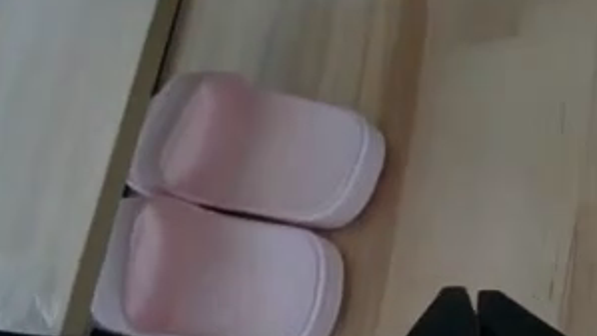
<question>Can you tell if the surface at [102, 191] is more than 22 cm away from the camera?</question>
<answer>Yes.</answer>
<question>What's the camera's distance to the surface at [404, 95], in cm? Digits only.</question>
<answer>42.4</answer>
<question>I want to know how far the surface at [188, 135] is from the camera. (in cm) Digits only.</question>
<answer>48.3</answer>
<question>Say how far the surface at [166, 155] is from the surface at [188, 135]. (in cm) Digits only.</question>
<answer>2.1</answer>
